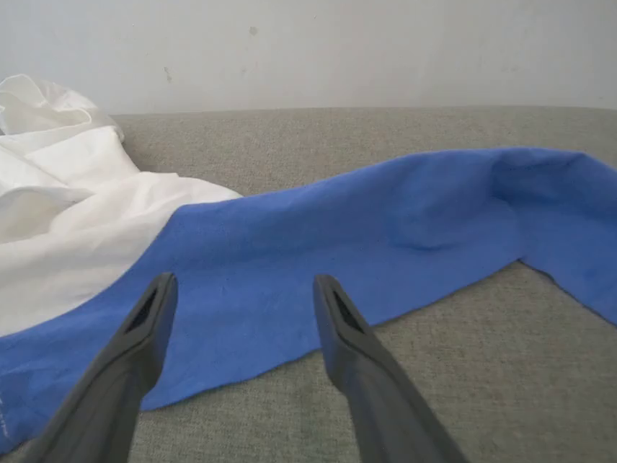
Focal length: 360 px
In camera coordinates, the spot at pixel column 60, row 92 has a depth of 26.8cm.
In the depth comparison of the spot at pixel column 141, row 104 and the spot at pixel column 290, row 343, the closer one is the spot at pixel column 290, row 343.
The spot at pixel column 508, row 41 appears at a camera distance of 43.8cm.
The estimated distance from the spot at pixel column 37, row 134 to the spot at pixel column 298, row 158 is 20.4cm.
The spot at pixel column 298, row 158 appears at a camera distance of 28.9cm.
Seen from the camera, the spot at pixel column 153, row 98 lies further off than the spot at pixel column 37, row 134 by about 24.3cm.
